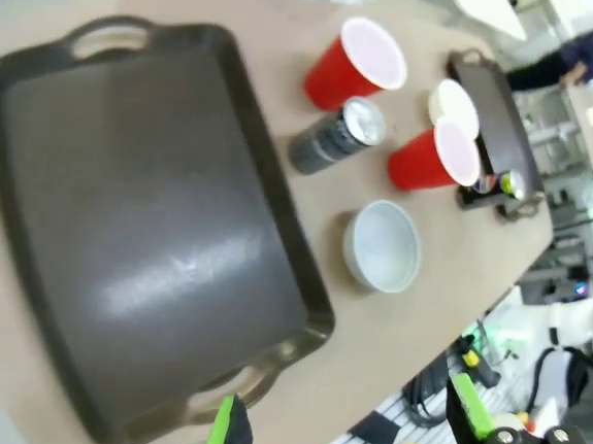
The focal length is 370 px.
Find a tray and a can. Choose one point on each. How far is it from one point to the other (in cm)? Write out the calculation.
Tray: at (168, 270), depth ≈ 33.3 cm
Can: at (349, 130), depth ≈ 34.8 cm
Difference across the image ≈ 21.8 cm
Depth difference = 34.8 - 33.3 = 1.5 cm
Straight-line distance = √(difference across the image² + depth difference²) = √(21.8² + 1.5²) = 21.9 cm
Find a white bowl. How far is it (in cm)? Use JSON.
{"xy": [382, 239], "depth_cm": 49.8}
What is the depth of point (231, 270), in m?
0.375
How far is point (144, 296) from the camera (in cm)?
31.6
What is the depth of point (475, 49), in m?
0.706
